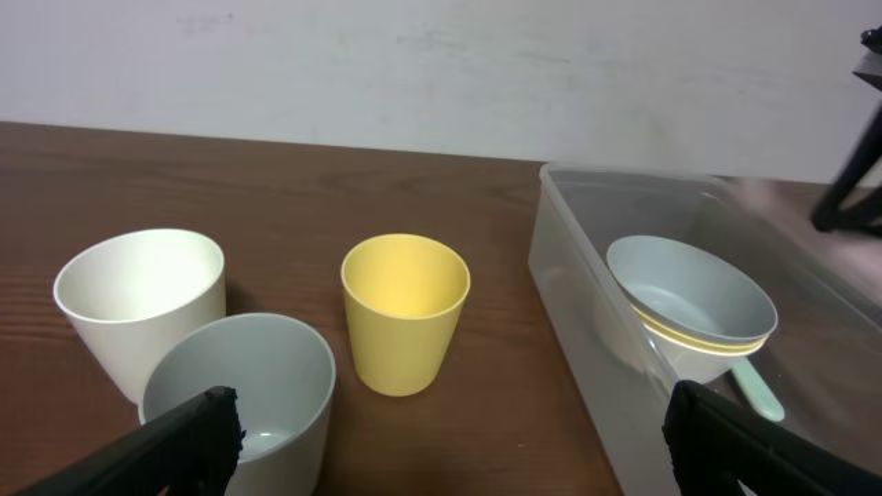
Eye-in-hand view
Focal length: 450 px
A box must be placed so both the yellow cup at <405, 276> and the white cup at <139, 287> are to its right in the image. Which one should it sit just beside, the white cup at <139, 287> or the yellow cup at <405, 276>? the white cup
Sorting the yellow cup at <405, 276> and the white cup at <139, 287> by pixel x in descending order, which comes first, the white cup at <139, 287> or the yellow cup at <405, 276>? the yellow cup
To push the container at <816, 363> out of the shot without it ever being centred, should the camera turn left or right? left
